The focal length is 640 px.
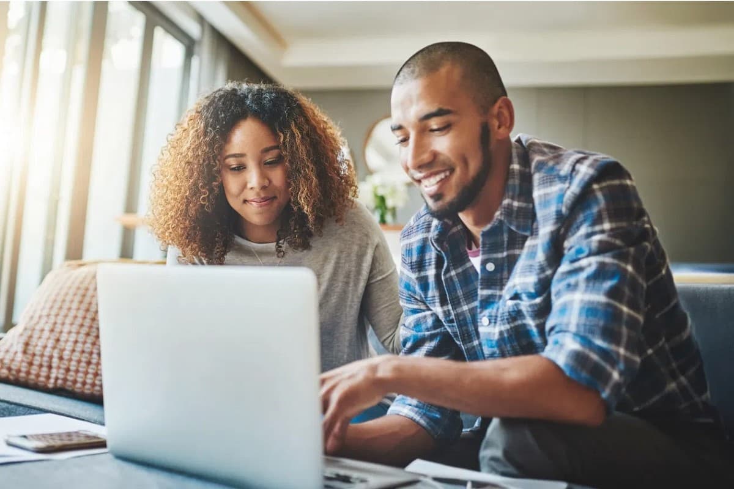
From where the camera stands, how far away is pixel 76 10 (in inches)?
140

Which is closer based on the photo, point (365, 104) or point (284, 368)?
point (284, 368)

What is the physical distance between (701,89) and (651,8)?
4.04 ft

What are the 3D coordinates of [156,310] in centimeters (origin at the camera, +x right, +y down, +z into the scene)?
(-24, 8, 74)

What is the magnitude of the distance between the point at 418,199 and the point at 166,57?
93.6 inches

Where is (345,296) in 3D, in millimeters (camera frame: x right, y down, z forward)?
(-50, 121, 1479)

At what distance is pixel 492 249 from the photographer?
107 cm

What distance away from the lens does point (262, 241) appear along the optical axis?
1539 millimetres

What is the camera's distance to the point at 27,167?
310cm

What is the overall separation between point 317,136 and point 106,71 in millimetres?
2723

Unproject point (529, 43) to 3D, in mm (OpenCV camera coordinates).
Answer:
(1249, -1545, 4930)

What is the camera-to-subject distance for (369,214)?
62.1 inches

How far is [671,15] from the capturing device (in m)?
4.52

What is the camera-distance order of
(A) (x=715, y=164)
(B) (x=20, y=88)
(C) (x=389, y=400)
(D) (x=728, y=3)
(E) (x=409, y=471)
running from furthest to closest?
(A) (x=715, y=164)
(D) (x=728, y=3)
(B) (x=20, y=88)
(C) (x=389, y=400)
(E) (x=409, y=471)

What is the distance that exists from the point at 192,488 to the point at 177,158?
1034mm

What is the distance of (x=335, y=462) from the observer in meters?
0.80

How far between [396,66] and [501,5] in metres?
1.04

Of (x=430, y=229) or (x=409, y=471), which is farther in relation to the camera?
(x=430, y=229)

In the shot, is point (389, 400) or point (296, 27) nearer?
point (389, 400)

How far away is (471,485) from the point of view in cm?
71

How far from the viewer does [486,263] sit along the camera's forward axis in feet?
3.52

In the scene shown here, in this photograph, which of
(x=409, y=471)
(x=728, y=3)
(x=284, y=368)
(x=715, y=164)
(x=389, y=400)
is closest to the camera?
(x=284, y=368)

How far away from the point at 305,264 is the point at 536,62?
4020 mm
